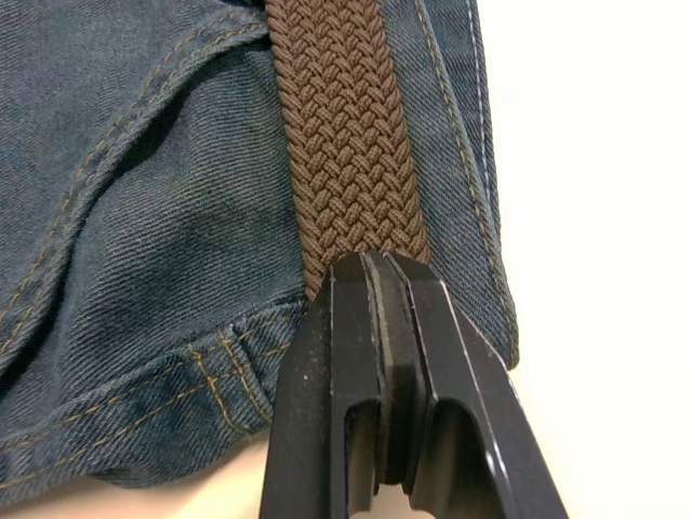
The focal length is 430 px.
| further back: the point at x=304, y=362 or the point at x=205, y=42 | The point at x=205, y=42 |
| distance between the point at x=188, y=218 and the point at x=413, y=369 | 6.3 centimeters |
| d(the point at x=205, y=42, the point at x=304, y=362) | 9.5 centimeters |
